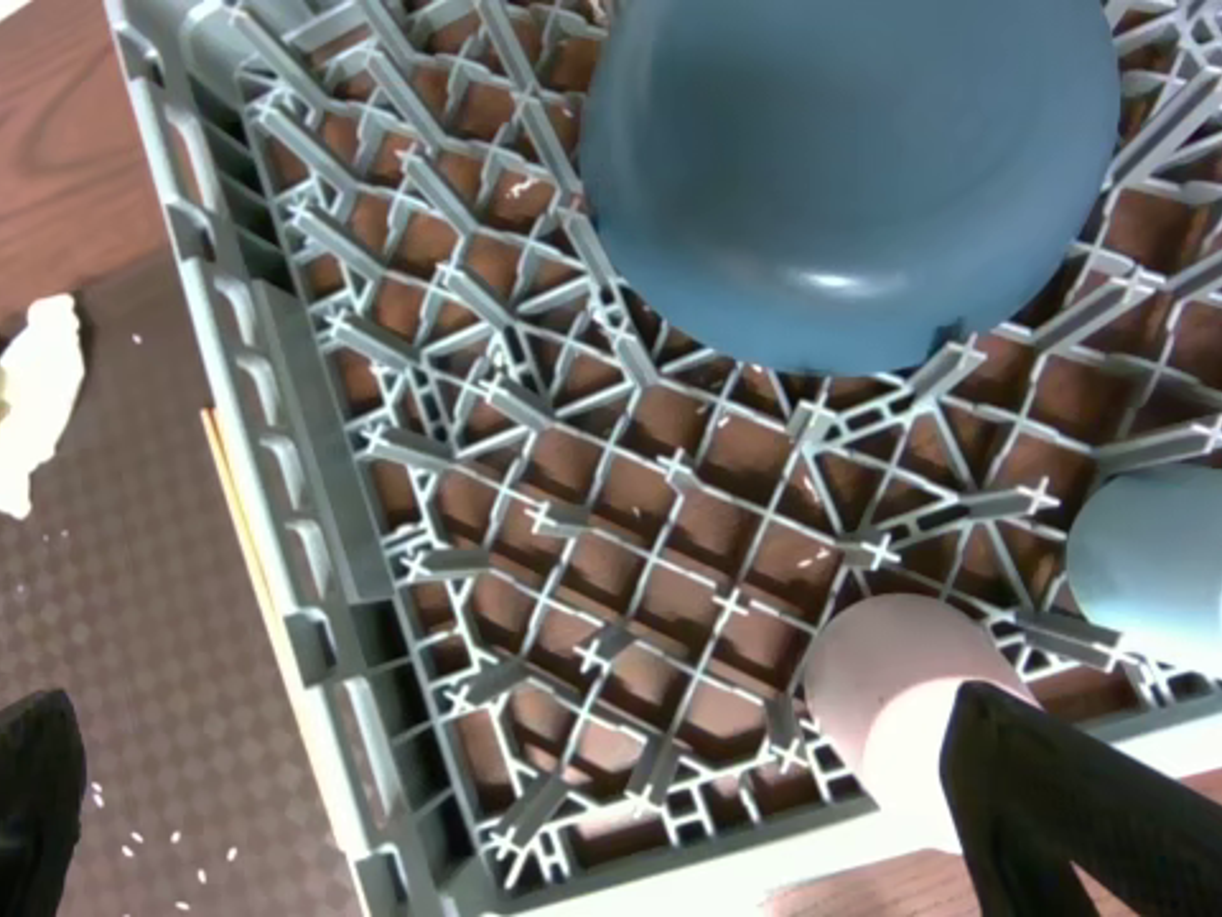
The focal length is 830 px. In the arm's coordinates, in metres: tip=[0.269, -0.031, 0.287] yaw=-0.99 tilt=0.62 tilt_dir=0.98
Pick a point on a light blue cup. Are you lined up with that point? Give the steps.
Light blue cup: pixel (1205, 548)
Going straight down, the gripper lands at: (695, 618)
Error right in the picture ≈ 0.160 m
Error up in the picture ≈ 0.029 m
Picture right, in the arm's axes = (cos(yaw), sin(yaw)) = (cos(-0.99), sin(-0.99)) = (0.549, -0.836)
Picture up, in the arm's axes = (-sin(yaw), cos(yaw)) = (0.836, 0.549)
Move = error right · picture right + error up · picture up = 0.160 · (0.549, -0.836) + 0.029 · (0.836, 0.549) = (0.112, -0.118) m
Target = tip + move = (0.269, -0.031) + (0.112, -0.118) = (0.381, -0.149) m
Length of the move = √(0.112² + (-0.118)²) = 0.163 m
Lined up (within 0.02 m)? 0.163 ≥ 0.02, so no
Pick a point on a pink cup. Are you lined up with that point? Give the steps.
Pink cup: pixel (894, 658)
Going straight down, the gripper lands at: (695, 618)
Error right in the picture ≈ 0.072 m
Error up in the picture ≈ -0.008 m
Picture right, in the arm's axes = (cos(yaw), sin(yaw)) = (cos(-0.99), sin(-0.99)) = (0.549, -0.836)
Picture up, in the arm's axes = (-sin(yaw), cos(yaw)) = (0.836, 0.549)
Move = error right · picture right + error up · picture up = 0.072 · (0.549, -0.836) + (-0.008) · (0.836, 0.549) = (0.033, -0.065) m
Target = tip + move = (0.269, -0.031) + (0.033, -0.065) = (0.302, -0.096) m
Length of the move = √(0.033² + (-0.065)²) = 0.073 m
Lined up (within 0.02 m)? 0.073 ≥ 0.02, so no
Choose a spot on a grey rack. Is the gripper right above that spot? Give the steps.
Grey rack: pixel (357, 123)
Going straight down, the gripper lands at: (695, 618)
Error right in the picture ≈ -0.170 m
Error up in the picture ≈ 0.255 m
Picture right, in the arm's axes = (cos(yaw), sin(yaw)) = (cos(-0.99), sin(-0.99)) = (0.549, -0.836)
Picture up, in the arm's axes = (-sin(yaw), cos(yaw)) = (0.836, 0.549)
Move = error right · picture right + error up · picture up = -0.170 · (0.549, -0.836) + 0.255 · (0.836, 0.549) = (0.120, 0.282) m
Target = tip + move = (0.269, -0.031) + (0.120, 0.282) = (0.389, 0.251) m
Length of the move = √(0.120² + 0.282²) = 0.306 m
Lined up (within 0.02 m)? 0.306 ≥ 0.02, so no
